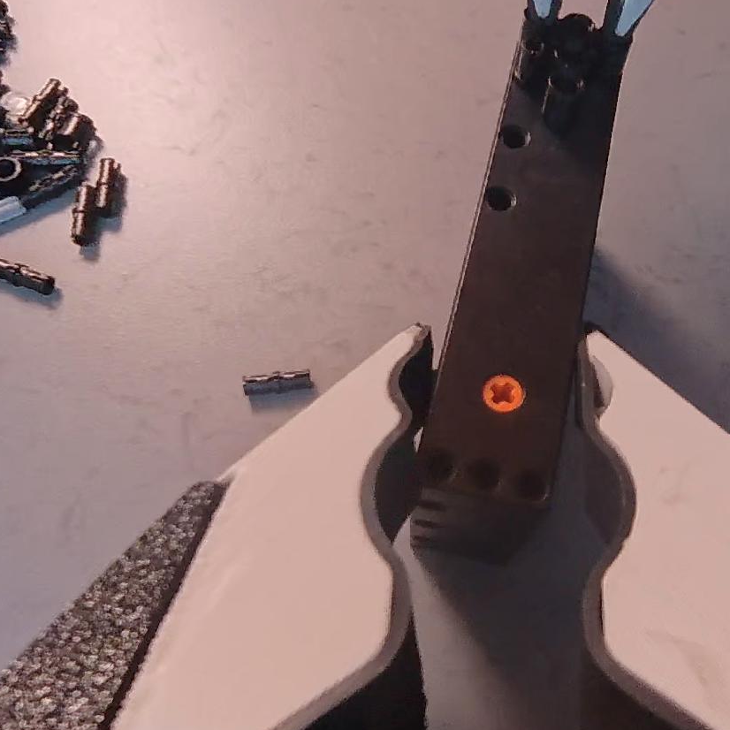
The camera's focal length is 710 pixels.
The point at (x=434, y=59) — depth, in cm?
23.2
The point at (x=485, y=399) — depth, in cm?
12.3
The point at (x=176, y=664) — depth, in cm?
7.5
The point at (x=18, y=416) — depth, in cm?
18.8
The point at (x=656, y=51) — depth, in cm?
23.1
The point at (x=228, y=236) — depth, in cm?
20.7
